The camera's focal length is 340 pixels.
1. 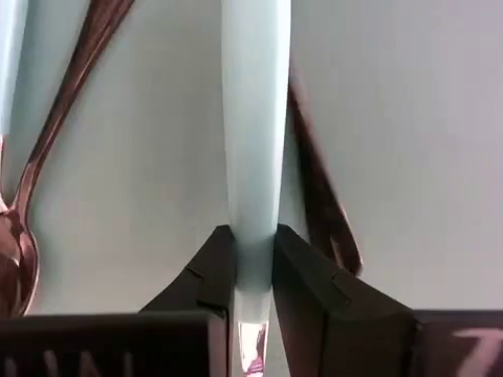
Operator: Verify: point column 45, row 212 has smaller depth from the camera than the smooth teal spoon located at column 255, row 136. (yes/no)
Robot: no
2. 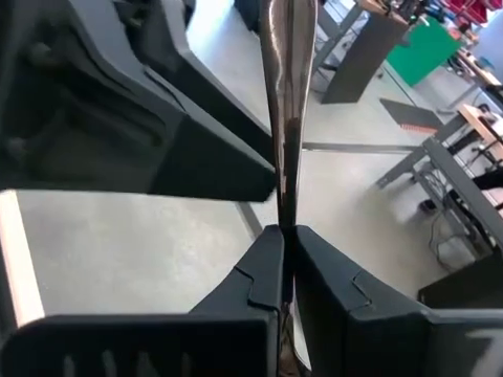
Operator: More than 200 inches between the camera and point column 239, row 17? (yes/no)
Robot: no
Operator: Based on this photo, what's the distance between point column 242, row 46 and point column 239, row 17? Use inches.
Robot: 21.5
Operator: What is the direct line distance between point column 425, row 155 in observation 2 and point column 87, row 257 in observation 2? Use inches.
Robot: 87.0
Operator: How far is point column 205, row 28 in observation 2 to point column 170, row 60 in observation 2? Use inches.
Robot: 116.1
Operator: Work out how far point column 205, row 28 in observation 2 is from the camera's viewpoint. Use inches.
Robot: 109.2
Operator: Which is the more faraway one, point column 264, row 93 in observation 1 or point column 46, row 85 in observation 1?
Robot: point column 46, row 85 in observation 1
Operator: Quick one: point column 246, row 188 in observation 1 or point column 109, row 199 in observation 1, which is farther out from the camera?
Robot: point column 109, row 199 in observation 1
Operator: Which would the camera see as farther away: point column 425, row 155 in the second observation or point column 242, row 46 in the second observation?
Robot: point column 242, row 46 in the second observation
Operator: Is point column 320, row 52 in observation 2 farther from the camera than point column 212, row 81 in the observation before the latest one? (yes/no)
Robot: yes
